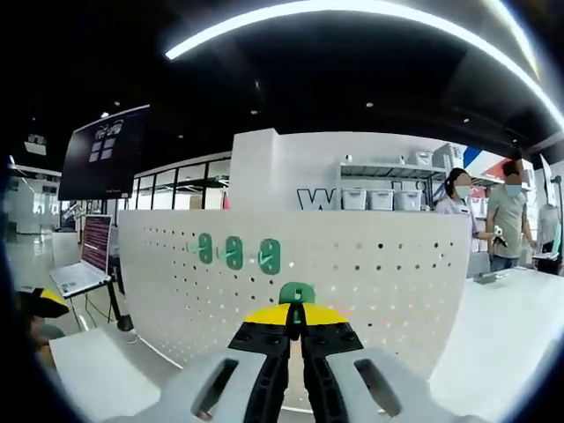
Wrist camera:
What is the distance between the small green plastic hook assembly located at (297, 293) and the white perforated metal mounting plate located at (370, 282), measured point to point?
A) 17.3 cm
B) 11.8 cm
B
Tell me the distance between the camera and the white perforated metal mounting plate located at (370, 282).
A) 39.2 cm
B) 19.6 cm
B
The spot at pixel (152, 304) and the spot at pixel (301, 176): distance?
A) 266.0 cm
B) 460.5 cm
A
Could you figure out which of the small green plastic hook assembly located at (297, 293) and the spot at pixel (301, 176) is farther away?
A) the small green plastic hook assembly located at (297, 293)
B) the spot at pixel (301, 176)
B
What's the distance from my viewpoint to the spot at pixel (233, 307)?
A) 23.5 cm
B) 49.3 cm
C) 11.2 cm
A
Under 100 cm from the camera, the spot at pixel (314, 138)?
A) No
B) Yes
A
